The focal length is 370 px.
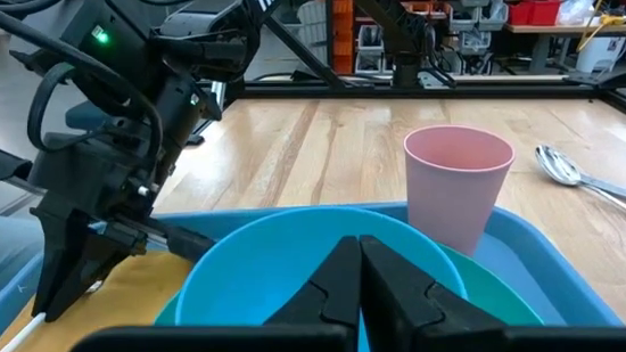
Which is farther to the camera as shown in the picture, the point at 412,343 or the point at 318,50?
the point at 318,50

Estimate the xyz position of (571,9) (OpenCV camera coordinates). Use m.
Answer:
(1.450, -0.930, 2.035)

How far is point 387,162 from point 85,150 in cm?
36.6

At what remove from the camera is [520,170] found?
464 mm

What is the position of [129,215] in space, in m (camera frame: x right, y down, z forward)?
(-0.139, 0.030, 0.279)

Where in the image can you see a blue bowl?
(295, 263)

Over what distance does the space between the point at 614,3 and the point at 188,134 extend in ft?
10.410

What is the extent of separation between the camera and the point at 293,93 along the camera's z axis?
2.558 feet

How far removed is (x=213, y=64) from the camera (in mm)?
324

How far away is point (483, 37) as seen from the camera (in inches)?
82.71

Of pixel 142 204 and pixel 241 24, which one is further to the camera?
pixel 241 24

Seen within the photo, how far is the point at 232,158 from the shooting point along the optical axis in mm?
534

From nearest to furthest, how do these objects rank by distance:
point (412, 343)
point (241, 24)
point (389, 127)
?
point (412, 343), point (241, 24), point (389, 127)

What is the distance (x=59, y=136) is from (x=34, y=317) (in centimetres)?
15.0

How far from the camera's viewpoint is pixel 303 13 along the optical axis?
2.659 m

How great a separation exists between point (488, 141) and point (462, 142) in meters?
0.021

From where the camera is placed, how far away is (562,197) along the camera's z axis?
40.5 centimetres

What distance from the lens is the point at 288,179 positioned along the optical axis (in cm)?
47.3
